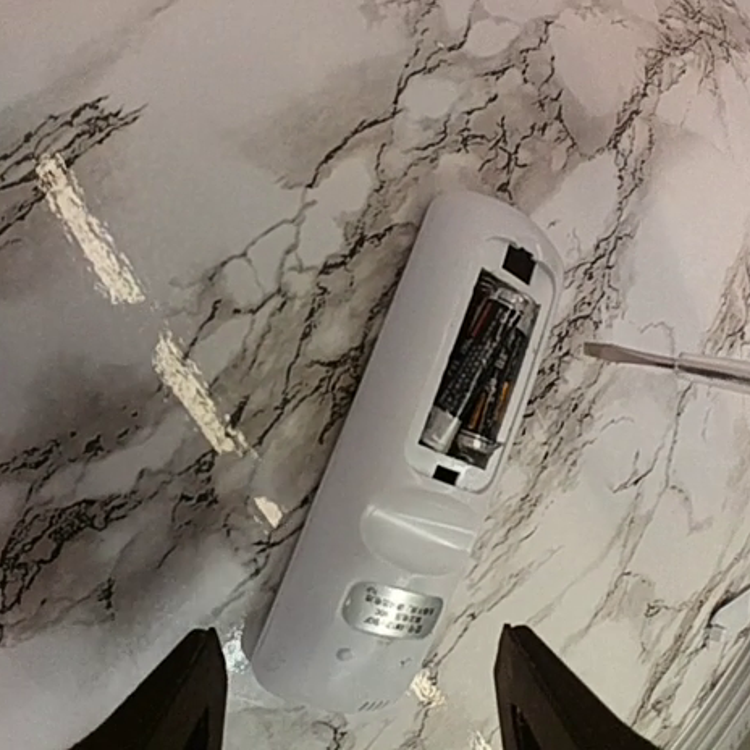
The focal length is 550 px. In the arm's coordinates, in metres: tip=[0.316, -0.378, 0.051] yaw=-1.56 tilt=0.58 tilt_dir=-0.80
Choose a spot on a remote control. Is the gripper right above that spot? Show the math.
Remote control: pixel (377, 522)
Spot straight below the gripper: (318, 612)
Offset right in the picture ≈ 0.014 m
Offset up in the picture ≈ 0.019 m
Picture right, in the arm's axes = (cos(yaw), sin(yaw)) = (cos(-1.56), sin(-1.56)) = (0.011, -1.000)
Picture up, in the arm's axes = (-sin(yaw), cos(yaw)) = (1.000, 0.011)
Move = offset right · picture right + offset up · picture up = 0.014 · (0.011, -1.000) + 0.019 · (1.000, 0.011) = (0.019, -0.014) m
Target = tip + move = (0.316, -0.378) + (0.019, -0.014) = (0.335, -0.392) m
Length of the move = √(0.019² + (-0.014)²) = 0.024 m
Lined up (within 0.02 m)? 0.024 ≥ 0.02, so no
